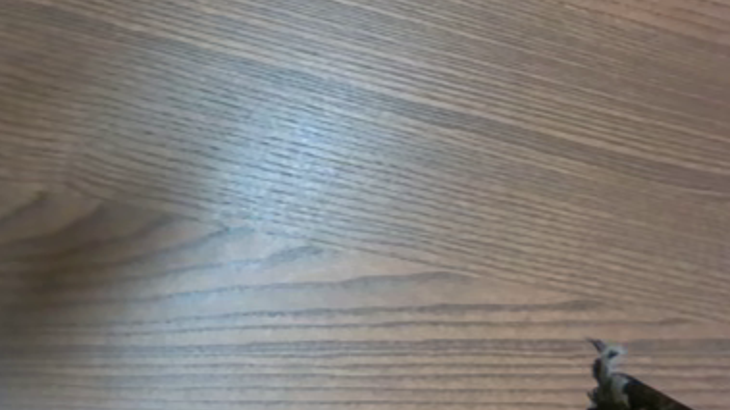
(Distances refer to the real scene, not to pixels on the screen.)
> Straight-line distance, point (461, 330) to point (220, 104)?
About 0.196 metres, straight-line.
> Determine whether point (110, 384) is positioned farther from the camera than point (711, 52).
no
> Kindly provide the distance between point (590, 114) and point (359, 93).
Somewhere around 0.154 metres.
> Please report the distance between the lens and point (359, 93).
The depth is 0.355 metres.
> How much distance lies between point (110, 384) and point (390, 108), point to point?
0.215 metres
